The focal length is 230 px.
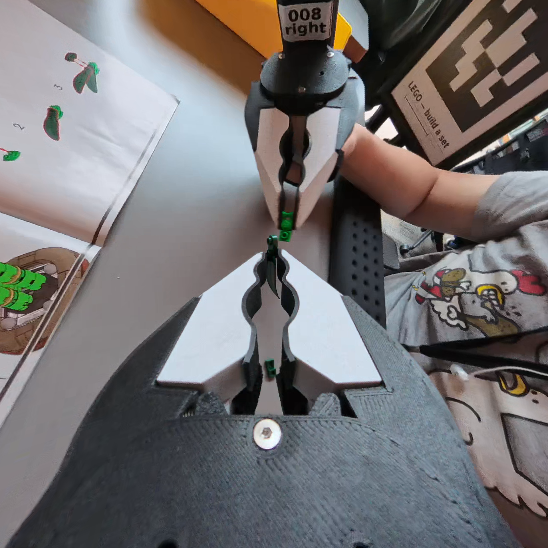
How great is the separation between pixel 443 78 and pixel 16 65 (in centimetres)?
63.0

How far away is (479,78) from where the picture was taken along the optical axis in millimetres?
407

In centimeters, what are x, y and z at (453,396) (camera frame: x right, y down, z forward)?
(21.0, 14.4, 26.9)

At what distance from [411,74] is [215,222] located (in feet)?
1.828

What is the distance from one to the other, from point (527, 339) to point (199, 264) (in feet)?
1.148

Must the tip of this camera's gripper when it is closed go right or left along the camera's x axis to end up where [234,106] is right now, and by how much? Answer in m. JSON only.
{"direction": "left", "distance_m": 0.051}

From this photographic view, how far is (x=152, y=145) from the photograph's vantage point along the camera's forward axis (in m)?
0.229

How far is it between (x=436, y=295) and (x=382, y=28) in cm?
80.0

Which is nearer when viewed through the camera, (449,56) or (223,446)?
(223,446)

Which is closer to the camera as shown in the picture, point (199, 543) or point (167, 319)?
point (199, 543)

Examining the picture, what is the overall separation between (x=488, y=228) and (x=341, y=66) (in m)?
0.310

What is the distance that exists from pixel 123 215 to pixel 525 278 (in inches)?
16.84

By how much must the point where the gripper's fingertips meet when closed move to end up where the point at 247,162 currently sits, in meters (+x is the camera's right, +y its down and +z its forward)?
(-0.033, -0.126, 0.137)

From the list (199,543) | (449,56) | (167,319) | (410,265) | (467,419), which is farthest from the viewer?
(410,265)

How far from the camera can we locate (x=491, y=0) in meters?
0.369

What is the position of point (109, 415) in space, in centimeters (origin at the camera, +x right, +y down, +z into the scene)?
(-4.1, 3.5, 5.7)

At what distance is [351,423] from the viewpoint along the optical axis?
0.052 m

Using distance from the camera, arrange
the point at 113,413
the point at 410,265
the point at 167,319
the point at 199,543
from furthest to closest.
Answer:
the point at 410,265, the point at 167,319, the point at 113,413, the point at 199,543

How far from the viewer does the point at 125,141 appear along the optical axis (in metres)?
0.216

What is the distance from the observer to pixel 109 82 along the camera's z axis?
224mm

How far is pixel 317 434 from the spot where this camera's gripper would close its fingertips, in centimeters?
11.4

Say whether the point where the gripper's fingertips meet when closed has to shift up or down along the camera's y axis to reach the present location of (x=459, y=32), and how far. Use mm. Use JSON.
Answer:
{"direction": "up", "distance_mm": 415}

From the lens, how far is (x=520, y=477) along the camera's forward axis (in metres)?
0.212

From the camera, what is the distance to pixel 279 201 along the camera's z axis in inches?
6.65

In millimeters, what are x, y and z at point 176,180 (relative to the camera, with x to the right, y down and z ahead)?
(-99, -95, 233)

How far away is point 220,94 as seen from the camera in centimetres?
29.7

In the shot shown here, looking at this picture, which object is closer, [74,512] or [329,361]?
[74,512]
